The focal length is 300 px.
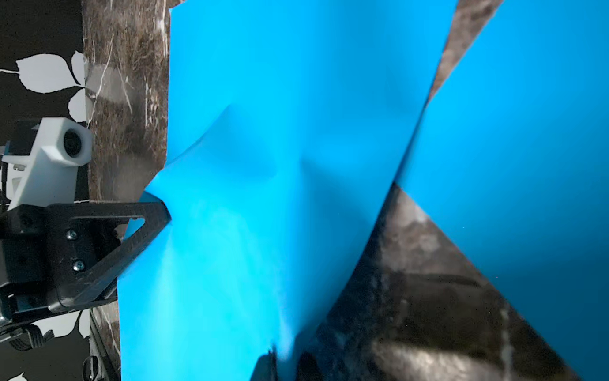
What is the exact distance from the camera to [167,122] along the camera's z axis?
22.1cm

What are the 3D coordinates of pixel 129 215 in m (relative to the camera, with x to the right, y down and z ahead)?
(-0.105, 0.014, 0.171)

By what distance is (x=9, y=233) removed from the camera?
0.526 feet

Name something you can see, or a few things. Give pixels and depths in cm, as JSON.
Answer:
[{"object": "paper", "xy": [276, 106], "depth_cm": 11.4}]

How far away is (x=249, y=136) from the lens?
0.125 meters

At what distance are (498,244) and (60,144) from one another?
0.853 feet

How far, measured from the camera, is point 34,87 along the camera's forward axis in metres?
0.533

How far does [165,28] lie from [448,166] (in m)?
0.229

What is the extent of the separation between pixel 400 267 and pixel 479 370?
0.092 ft

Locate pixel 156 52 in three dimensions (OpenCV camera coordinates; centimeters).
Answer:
(-12.3, -10.6, 23.7)

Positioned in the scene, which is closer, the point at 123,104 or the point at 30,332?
the point at 30,332

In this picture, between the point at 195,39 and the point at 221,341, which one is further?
the point at 195,39

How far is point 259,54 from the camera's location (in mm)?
125

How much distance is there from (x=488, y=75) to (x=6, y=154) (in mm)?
285

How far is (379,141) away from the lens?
87 mm

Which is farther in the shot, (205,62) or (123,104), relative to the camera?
(123,104)

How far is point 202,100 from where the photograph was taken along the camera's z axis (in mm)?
169

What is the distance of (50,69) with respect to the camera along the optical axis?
550 mm
